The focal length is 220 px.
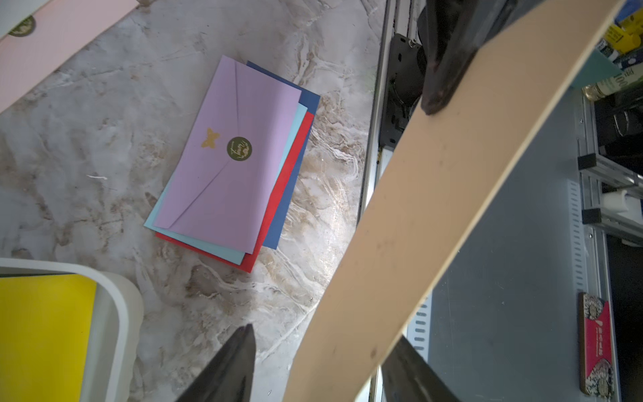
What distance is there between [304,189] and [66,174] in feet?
0.830

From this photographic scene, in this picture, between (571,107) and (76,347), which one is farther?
(571,107)

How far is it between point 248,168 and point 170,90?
0.417ft

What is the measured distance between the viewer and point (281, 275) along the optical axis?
279 mm

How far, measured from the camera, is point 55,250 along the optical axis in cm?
21.9

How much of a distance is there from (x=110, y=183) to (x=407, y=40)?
1.560 ft

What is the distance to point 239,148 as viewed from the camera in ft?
0.940

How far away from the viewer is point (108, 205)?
9.37 inches

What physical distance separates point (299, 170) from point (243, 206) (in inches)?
3.40

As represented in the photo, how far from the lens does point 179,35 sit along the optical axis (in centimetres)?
28.9

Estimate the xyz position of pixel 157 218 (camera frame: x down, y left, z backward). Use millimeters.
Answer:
(10, 174, -246)

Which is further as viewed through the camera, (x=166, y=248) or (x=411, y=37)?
(x=411, y=37)

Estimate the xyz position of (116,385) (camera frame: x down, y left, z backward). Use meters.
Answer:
(0.123, 0.150, -0.167)

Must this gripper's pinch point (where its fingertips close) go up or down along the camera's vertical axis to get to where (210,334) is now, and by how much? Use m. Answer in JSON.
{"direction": "down", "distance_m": 0.078}

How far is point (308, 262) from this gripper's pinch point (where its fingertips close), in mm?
197

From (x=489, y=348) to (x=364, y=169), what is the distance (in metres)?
0.328

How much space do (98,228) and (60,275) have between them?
4.9 centimetres

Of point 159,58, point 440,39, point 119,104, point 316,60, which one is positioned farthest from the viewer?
point 316,60

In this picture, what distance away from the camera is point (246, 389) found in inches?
3.37

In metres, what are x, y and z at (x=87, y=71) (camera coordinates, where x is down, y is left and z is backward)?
(-0.145, 0.256, -0.252)

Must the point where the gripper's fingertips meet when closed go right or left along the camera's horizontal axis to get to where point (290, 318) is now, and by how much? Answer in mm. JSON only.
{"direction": "left", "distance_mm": 32}

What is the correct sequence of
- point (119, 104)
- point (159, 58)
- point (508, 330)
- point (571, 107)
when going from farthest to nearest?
point (571, 107)
point (508, 330)
point (159, 58)
point (119, 104)

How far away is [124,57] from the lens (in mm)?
266

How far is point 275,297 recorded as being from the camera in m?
0.273

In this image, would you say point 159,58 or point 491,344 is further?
point 491,344

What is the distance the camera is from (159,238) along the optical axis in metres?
0.248

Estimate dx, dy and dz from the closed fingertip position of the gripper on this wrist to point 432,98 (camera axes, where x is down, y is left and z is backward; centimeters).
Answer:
(-9.8, -5.3, -0.8)
